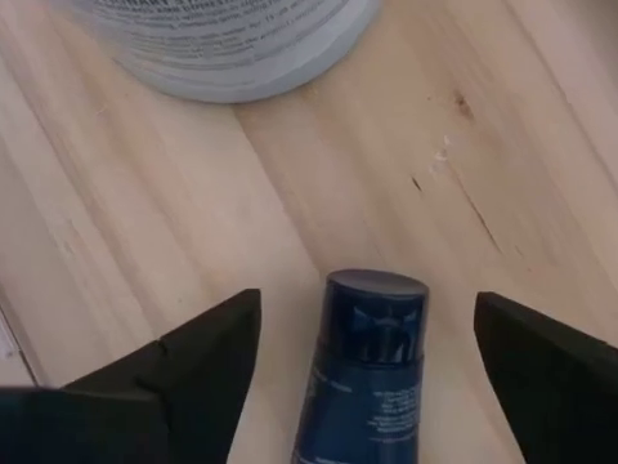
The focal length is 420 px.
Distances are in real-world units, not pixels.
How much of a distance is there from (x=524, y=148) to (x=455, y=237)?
3.6cm

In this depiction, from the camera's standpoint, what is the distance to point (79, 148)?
13.6 cm

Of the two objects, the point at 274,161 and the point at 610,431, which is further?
the point at 274,161

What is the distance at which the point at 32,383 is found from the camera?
13.6 cm

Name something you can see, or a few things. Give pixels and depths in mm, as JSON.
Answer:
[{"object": "dark blue tube", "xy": [365, 367], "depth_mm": 104}, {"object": "table", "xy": [546, 154], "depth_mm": 127}]

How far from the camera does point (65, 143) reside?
137 mm

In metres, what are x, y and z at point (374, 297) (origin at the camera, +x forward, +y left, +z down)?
(0.102, -0.016, 0.016)

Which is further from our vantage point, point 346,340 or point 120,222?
point 120,222

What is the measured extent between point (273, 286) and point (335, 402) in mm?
41

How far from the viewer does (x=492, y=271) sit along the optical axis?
128mm

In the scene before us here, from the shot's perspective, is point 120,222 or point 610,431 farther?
point 120,222

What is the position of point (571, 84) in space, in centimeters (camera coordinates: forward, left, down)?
(12.6, -8.3, -4.7)

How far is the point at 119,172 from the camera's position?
0.14 meters

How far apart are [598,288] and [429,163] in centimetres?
6.7

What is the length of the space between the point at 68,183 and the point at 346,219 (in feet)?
0.29

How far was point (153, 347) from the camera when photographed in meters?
0.07

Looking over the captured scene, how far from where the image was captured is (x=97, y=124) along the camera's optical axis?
0.447ft

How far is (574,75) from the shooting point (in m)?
0.13
